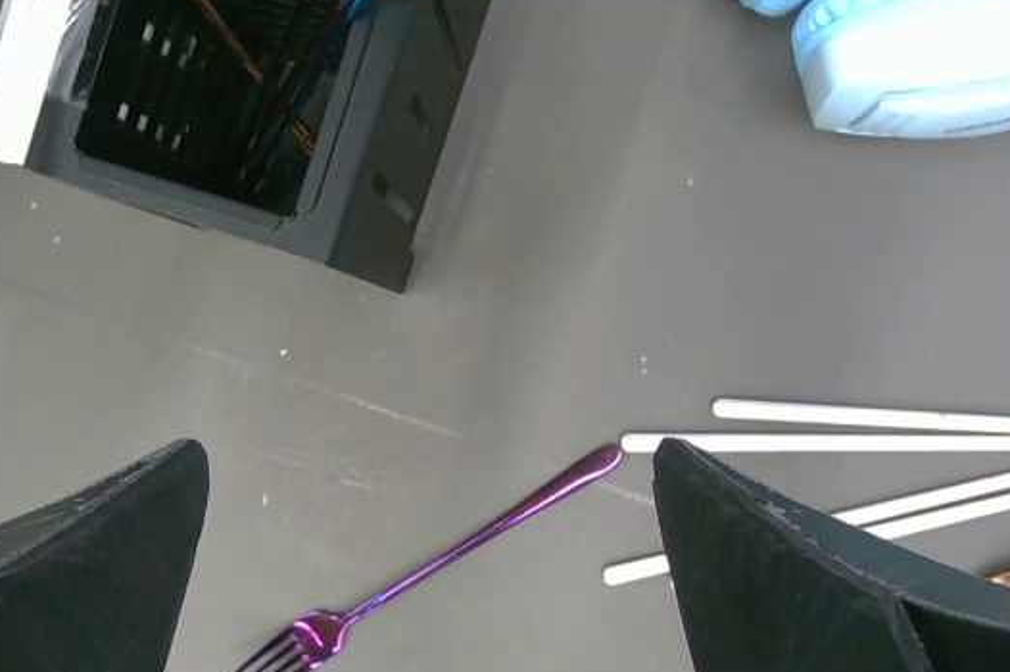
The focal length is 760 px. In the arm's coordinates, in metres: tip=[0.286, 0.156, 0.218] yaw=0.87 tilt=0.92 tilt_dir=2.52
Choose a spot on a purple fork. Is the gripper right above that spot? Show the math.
Purple fork: pixel (308, 644)
Going straight down, the gripper lands at: (480, 416)
Offset right in the picture ≈ -0.082 m
Offset up in the picture ≈ -0.111 m
Picture right, in the arm's axes = (cos(yaw), sin(yaw)) = (cos(0.87), sin(0.87)) = (0.645, 0.764)
Picture up, in the arm's axes = (-sin(yaw), cos(yaw)) = (-0.764, 0.645)
Move = offset right × picture right + offset up × picture up = -0.082 × (0.645, 0.764) + (-0.111) × (-0.764, 0.645) = (0.032, -0.134) m
Goal = tip + move = (0.286, 0.156) + (0.032, -0.134) = (0.318, 0.022) m
Distance to move = √(0.032² + (-0.134)²) = 0.138 m
Lined up (within 0.02 m)? 0.138 ≥ 0.02, so no
